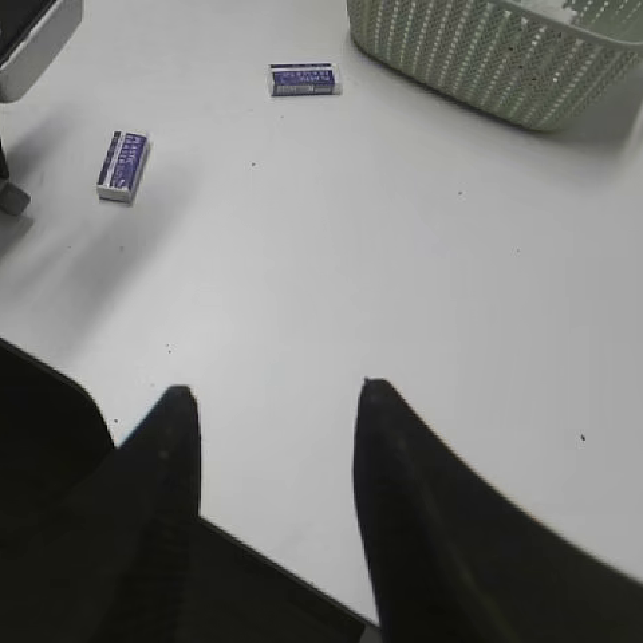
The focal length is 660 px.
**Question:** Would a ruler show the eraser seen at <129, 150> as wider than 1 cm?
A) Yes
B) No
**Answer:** A

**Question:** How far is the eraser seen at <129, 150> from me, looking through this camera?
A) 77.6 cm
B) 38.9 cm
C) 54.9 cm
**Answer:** B

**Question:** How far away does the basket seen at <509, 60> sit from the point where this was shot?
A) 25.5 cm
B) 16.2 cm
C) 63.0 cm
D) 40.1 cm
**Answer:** D

